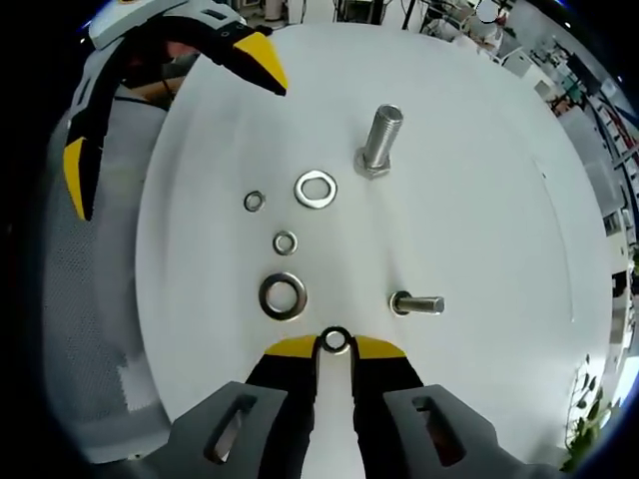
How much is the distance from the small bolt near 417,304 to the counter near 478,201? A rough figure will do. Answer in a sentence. In the real scene, the small bolt near 417,304 and the counter near 478,201 are separated by 145 millimetres, point to point.
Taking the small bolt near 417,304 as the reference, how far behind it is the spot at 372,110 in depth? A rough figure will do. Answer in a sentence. The spot at 372,110 is farther from the camera than the small bolt near 417,304 by 86 millimetres.
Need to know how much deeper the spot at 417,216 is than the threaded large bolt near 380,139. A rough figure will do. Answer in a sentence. The depth of the spot at 417,216 exceeds that of the threaded large bolt near 380,139 by 35 millimetres.
